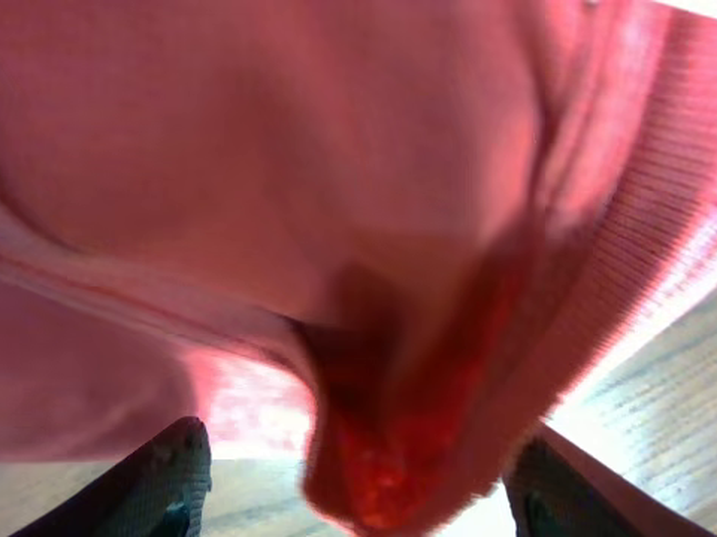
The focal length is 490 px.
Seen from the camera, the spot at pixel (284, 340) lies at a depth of 0.123 metres.
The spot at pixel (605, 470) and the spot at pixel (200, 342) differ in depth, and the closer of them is the spot at pixel (605, 470).
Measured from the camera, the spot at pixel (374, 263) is 0.120 metres away.
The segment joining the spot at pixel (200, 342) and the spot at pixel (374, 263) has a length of 0.047 metres.
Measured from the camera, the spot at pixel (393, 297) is 0.123 metres away.
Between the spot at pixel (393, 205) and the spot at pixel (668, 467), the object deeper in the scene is the spot at pixel (668, 467).
